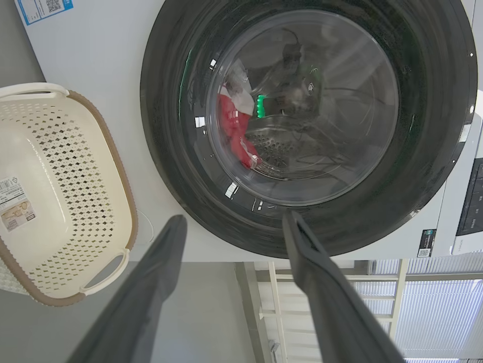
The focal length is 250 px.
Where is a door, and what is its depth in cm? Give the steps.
Location: (172, 126)
Edges: (144, 129), (463, 129)
Span in the image = 463 - 144 = 319 px
Physical span ≈ 45.8 cm
Distance from the camera = focal length · physical span / span in the image = 250 · 45.8 / 319 = 35.9 cm
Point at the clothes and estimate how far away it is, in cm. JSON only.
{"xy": [231, 126], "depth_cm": 46.8}
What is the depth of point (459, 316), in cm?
173.5
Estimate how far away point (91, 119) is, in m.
0.418
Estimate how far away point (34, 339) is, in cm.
39.0
